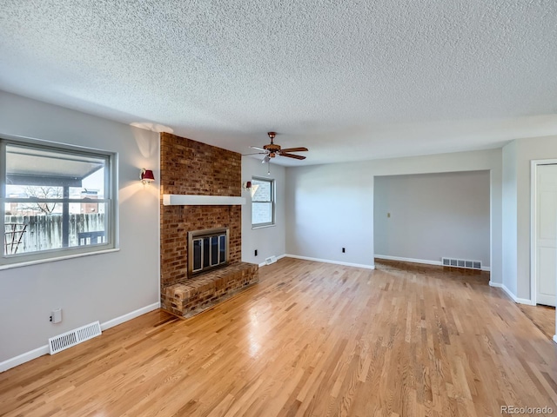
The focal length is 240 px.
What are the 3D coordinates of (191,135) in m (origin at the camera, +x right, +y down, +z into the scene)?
(-1.30, -1.09, 3.61)

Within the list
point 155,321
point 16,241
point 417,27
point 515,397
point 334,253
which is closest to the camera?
point 417,27

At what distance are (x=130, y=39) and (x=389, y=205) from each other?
637cm

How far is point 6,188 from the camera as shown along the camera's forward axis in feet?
7.53

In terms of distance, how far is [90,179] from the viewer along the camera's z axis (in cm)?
290

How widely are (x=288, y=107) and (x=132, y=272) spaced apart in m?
2.87

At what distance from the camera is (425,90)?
7.02 feet

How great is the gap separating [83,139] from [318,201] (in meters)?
4.81

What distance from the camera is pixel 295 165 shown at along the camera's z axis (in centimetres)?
636

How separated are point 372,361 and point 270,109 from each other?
2740 millimetres

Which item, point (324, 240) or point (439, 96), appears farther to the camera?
point (324, 240)

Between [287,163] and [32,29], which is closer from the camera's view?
[32,29]

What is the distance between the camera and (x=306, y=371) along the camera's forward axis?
2.20 m

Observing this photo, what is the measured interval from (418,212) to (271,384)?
220 inches

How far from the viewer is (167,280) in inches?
140

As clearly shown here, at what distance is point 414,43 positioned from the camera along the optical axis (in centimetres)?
151

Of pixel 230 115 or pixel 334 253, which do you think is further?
pixel 334 253

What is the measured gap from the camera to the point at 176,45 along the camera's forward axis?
154 centimetres

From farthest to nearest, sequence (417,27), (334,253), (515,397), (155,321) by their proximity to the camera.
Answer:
1. (334,253)
2. (155,321)
3. (515,397)
4. (417,27)

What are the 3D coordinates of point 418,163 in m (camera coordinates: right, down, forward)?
(2.87, -0.92, 5.01)

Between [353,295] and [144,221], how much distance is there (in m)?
3.39

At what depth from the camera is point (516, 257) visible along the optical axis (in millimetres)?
3721

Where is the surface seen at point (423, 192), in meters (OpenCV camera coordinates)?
(3.59, -0.40, 6.04)
